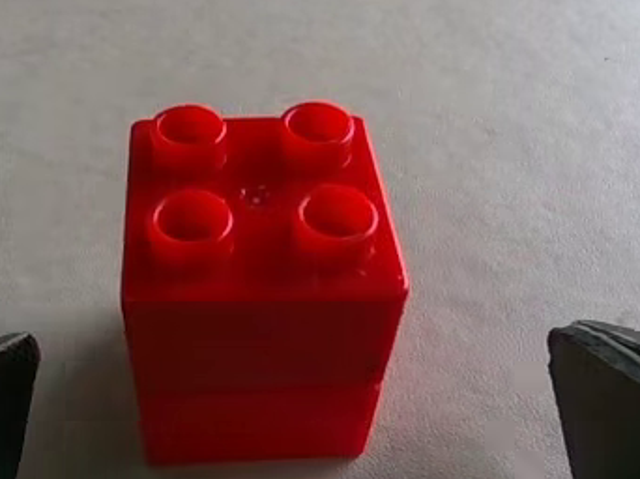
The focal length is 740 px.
### How far away from the viewer does the red cube at pixel (262, 277) sit, in meters?
The photo places the red cube at pixel (262, 277) at a depth of 0.084 m.

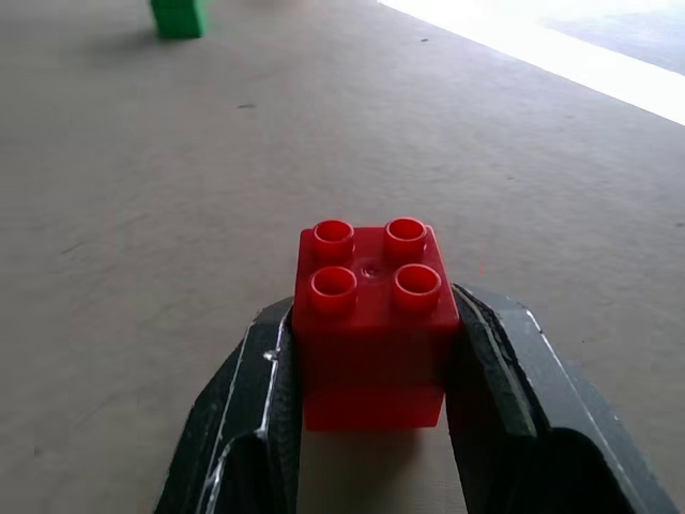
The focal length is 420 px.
### How far away from the viewer does the green cube at pixel (178, 16) sit, in meters?
The photo places the green cube at pixel (178, 16) at a depth of 0.282 m.

